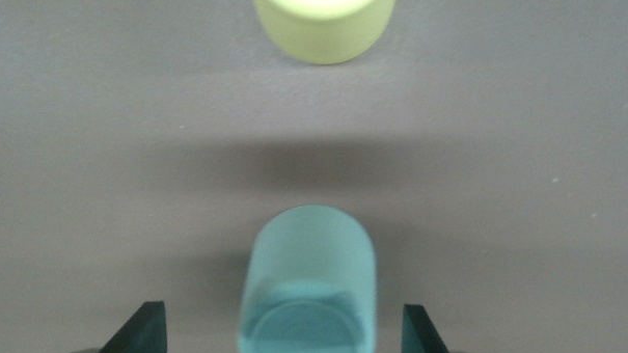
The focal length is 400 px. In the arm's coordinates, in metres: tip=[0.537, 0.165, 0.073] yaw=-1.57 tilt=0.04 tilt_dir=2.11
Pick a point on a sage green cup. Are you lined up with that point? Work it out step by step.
Sage green cup: pixel (310, 317)
Spot straight below the gripper: (288, 313)
Offset right in the image ≈ 0.009 m
Offset up in the image ≈ 0.001 m
Image right, in the arm's axes = (cos(yaw), sin(yaw)) = (cos(-1.57), sin(-1.57)) = (0.001, -1.000)
Image up, in the arm's axes = (-sin(yaw), cos(yaw)) = (1.000, 0.001)
Move = offset right × image right + offset up × image up = 0.009 × (0.001, -1.000) + 0.001 × (1.000, 0.001) = (0.001, -0.009) m
Target = tip + move = (0.537, 0.165) + (0.001, -0.009) = (0.538, 0.156) m
Distance to move = √(0.001² + (-0.009)²) = 0.009 m
Lined up (within 0.02 m)? 0.009 < 0.02, so yes
